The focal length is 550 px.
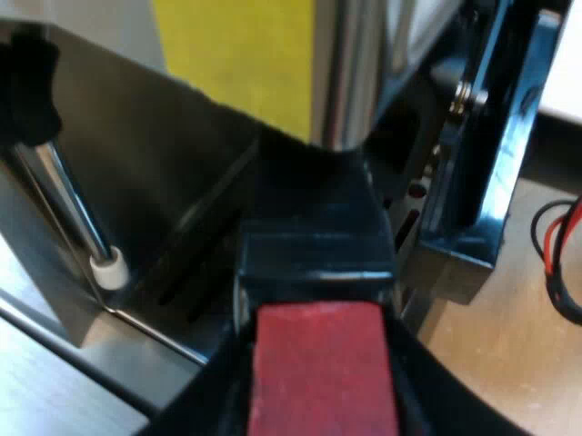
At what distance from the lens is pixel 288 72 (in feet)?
0.25

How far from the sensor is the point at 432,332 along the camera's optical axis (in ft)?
1.02

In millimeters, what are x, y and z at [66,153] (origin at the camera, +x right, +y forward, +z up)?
(-78, 188, 27)

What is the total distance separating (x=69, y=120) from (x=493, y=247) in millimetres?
140

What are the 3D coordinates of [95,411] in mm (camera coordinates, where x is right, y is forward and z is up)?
(-83, 227, -74)

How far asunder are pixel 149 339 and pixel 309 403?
18.2 cm

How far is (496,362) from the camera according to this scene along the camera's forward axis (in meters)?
0.30

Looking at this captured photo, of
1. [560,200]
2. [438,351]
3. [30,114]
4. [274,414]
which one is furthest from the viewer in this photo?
[560,200]

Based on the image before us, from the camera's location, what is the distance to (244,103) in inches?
3.36

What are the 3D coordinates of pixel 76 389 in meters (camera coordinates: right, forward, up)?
(-0.093, 0.232, -0.066)

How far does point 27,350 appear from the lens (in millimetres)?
242

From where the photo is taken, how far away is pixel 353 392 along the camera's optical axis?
0.251ft

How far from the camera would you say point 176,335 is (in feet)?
0.80

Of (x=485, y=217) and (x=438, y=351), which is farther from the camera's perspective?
(x=438, y=351)

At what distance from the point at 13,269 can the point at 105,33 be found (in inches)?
7.83

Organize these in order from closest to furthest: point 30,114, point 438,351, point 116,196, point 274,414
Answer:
point 274,414
point 30,114
point 116,196
point 438,351

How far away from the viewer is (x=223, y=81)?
0.276 ft

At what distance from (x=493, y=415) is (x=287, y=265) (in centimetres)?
3.5

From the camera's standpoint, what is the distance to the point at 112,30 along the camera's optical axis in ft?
0.29

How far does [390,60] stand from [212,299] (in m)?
0.19

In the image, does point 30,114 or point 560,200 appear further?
point 560,200

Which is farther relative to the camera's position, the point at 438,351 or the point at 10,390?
the point at 438,351

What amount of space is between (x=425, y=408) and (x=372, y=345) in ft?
0.04
